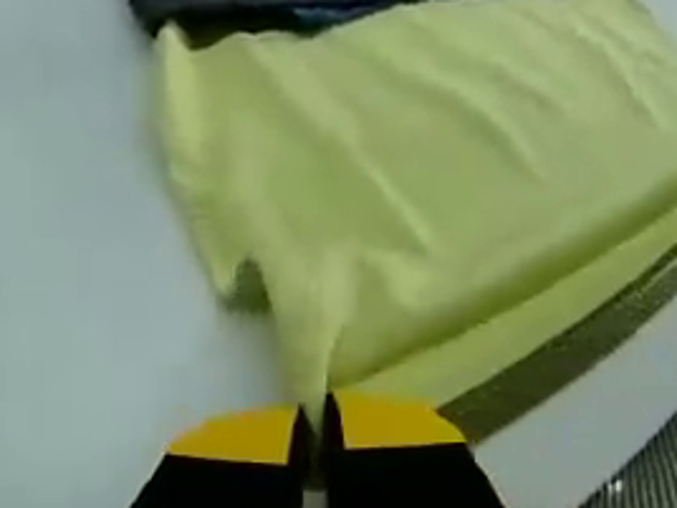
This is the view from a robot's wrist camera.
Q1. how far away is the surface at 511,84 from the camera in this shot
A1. 0.254 metres

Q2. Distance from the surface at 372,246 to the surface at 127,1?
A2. 0.194 metres

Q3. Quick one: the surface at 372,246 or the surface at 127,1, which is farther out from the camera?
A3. the surface at 127,1

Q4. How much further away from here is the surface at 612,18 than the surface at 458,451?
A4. 0.222 metres

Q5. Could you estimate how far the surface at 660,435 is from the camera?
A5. 0.168 metres

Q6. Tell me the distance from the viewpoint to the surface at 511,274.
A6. 0.182 metres

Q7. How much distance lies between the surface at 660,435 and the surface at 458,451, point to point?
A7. 0.133 metres

